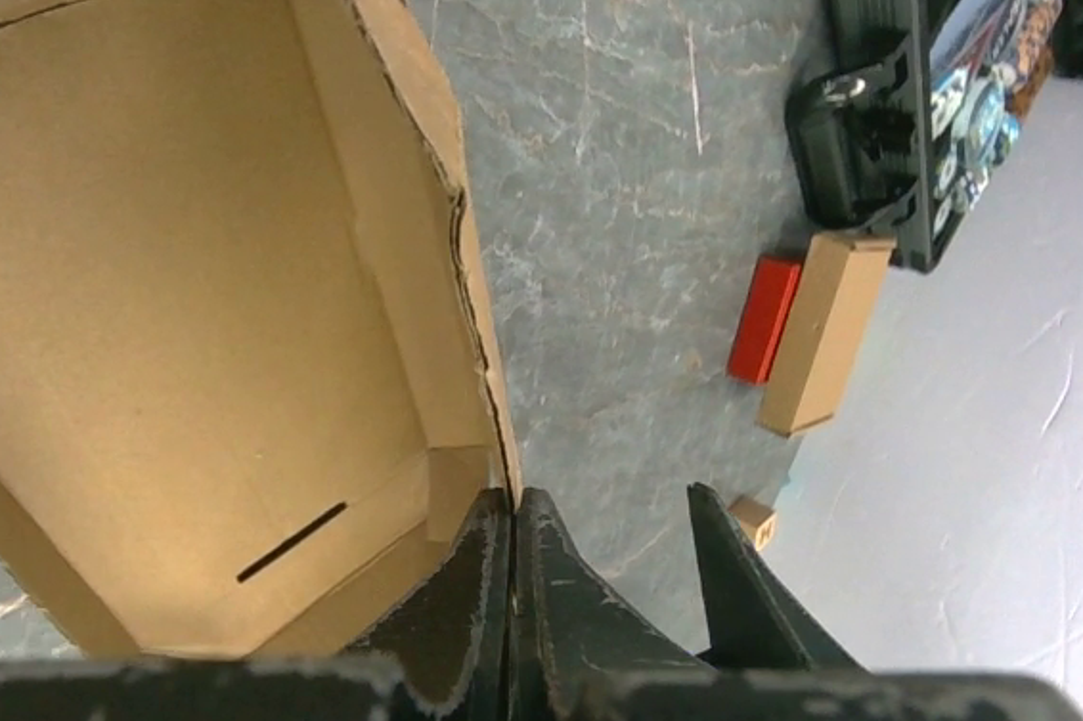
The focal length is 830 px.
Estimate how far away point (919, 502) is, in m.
0.697
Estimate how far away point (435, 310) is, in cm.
28.5
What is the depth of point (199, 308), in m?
0.242
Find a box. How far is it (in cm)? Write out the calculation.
Pixel: (846, 262)
Edges: (793, 432), (854, 237)
Apparent span = sqrt((854 - 793)^2 + (432 - 237)^2) = 204 px
Actual span ≈ 13.0 cm
Distance = focal length * actual span / apparent span = 830 * 13.0 / 204 = 52.9 cm
